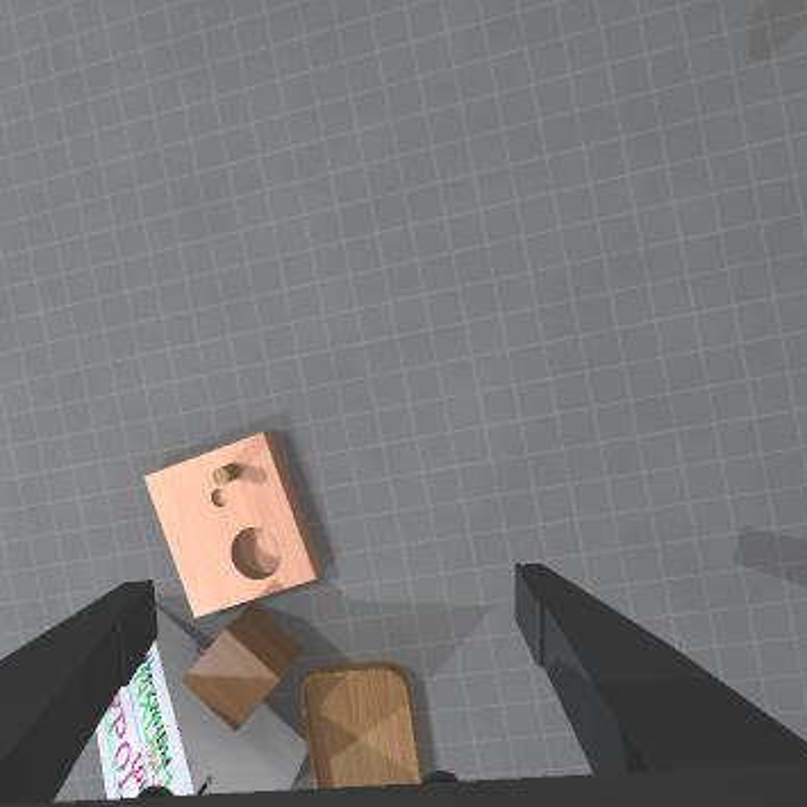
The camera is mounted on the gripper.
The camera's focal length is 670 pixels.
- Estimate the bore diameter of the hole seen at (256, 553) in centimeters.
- 3.1 centimeters
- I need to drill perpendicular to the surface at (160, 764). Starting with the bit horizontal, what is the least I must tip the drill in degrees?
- 47 degrees
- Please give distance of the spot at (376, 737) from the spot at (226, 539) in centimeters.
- 14.3 centimeters
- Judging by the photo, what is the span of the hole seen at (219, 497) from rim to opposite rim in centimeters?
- 1.1 centimeters
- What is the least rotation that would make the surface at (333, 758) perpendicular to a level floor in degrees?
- 90 degrees
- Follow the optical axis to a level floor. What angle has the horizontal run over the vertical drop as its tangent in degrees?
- 9 degrees
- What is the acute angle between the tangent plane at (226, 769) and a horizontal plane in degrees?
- 90 degrees
